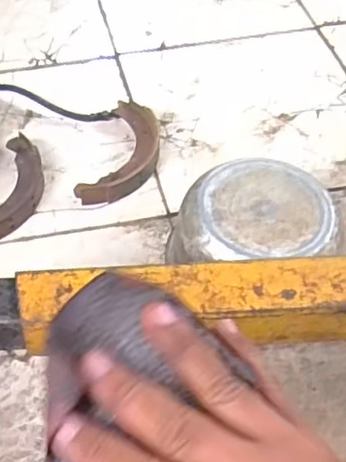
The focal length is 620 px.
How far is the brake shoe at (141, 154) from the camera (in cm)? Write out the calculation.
Opposite edges: (142, 105), (91, 205)
Physical size across the view ≈ 18.2 cm
Size in the image = √((142 - 91)² + (205 - 105)²) = 112 px
Depth = focal length · physical size / size in the image = 620 · 18.2 / 112 = 100.8 cm
